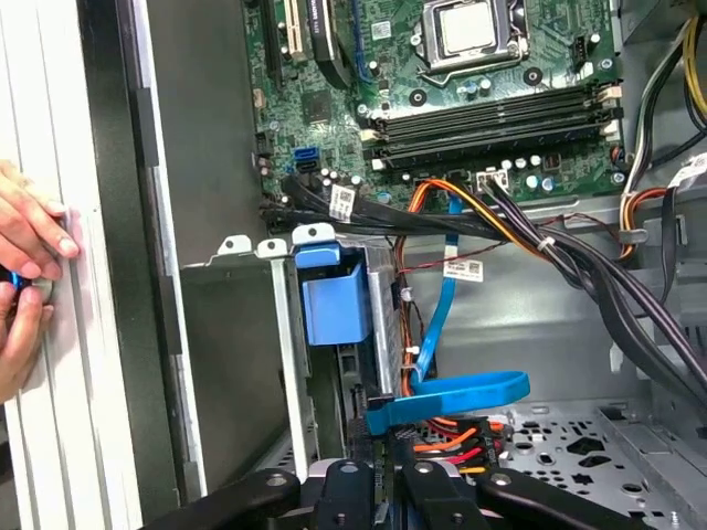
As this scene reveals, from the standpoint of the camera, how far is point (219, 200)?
0.257 m

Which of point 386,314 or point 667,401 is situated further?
point 667,401

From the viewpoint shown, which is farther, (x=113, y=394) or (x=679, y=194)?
(x=113, y=394)

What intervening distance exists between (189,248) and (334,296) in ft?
0.294

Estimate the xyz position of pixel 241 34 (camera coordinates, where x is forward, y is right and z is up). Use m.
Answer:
(0.323, -0.082, 0.176)

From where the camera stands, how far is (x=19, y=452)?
1.344 ft

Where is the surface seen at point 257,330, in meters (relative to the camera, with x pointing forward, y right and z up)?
(0.299, -0.064, -0.040)

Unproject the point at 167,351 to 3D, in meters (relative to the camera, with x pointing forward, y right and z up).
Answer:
(0.176, -0.074, -0.032)

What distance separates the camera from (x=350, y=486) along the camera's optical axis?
0.353ft

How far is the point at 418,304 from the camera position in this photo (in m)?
0.318

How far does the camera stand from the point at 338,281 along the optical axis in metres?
0.174

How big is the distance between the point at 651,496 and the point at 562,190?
0.585 feet

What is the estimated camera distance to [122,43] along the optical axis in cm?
17.1

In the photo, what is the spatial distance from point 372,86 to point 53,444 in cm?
42.2

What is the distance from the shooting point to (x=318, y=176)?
316 mm

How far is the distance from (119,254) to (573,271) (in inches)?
8.55

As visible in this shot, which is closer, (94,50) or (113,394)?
(94,50)

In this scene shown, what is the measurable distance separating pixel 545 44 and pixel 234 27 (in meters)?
0.214

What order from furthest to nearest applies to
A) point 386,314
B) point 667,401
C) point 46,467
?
point 46,467 > point 667,401 > point 386,314

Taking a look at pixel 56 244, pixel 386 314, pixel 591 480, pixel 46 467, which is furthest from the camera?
pixel 46 467

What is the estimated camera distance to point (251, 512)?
3.95 inches

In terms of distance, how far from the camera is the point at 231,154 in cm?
28.1

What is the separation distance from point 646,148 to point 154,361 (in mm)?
300
